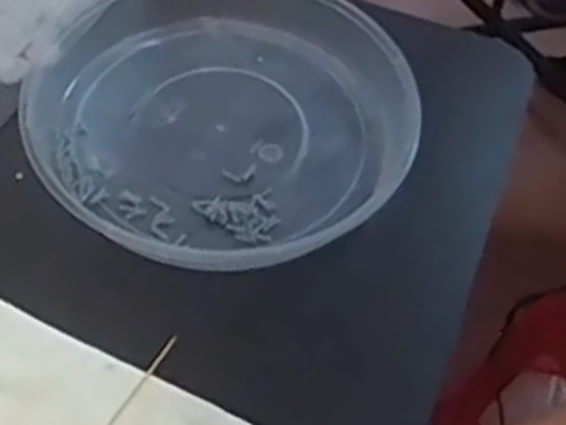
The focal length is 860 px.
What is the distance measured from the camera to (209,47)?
0.588m

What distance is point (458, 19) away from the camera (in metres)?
1.899

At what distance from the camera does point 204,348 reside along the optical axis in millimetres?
752

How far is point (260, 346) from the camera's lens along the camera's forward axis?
0.769m

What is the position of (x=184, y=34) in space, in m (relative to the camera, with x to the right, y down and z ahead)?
(-0.070, -0.126, 0.590)

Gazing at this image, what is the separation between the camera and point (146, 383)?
1.441ft

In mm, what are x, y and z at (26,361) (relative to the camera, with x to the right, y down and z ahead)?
(-131, 75, 440)

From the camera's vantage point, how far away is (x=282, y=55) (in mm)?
585

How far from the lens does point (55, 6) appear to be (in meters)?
0.581

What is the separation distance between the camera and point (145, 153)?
53.1cm

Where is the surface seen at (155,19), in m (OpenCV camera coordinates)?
(-0.091, -0.137, 0.593)

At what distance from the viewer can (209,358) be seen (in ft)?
2.471
